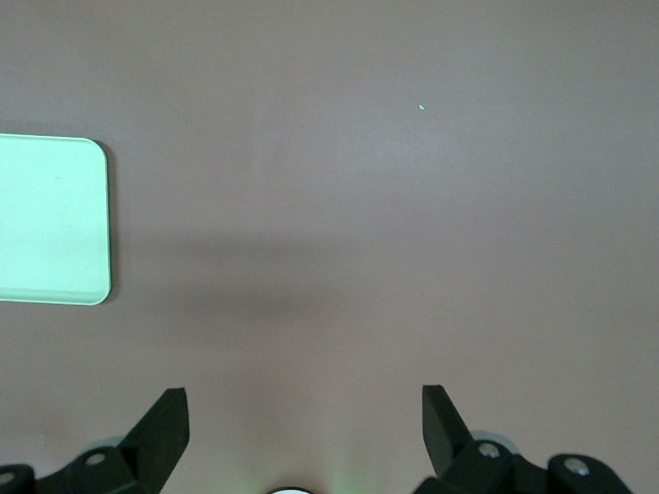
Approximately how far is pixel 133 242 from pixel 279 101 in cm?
32.0

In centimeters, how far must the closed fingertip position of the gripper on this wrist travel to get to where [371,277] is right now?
47.6

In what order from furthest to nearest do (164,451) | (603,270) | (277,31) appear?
(603,270) > (277,31) > (164,451)

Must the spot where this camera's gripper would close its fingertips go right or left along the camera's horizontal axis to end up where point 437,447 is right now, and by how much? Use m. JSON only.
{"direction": "right", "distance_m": 0.045}

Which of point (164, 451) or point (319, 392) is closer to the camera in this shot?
point (164, 451)

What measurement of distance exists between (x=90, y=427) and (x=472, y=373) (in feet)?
2.173

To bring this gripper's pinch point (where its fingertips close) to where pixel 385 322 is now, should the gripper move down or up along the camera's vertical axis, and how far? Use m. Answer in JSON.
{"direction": "down", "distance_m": 0.060}

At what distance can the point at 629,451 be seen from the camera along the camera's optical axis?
67.3 cm

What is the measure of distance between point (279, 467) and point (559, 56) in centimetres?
79.7

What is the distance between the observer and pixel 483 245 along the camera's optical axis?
622 mm

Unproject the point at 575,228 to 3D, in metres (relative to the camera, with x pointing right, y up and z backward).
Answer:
(0.377, 0.031, -0.614)

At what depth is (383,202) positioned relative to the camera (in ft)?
2.017

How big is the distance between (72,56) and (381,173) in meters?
0.493

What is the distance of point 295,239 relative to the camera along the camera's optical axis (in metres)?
0.627

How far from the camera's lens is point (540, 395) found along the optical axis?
0.660 meters

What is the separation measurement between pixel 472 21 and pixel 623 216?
0.376 metres

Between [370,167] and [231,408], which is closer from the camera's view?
[370,167]

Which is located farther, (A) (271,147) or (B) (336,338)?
(B) (336,338)

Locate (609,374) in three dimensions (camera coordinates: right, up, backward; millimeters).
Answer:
(457, -207, -651)

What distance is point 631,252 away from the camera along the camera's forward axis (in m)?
0.618

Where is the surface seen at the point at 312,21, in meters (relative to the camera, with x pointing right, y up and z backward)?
(-0.028, 0.330, -0.574)

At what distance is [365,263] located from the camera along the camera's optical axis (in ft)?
2.070

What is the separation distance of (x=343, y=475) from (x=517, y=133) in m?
0.635

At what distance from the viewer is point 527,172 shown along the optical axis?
602mm

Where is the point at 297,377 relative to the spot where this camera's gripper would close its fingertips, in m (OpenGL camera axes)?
(-0.048, -0.155, -0.501)

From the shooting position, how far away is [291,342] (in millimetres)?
655

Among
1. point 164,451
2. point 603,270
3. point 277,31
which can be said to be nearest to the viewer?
point 164,451
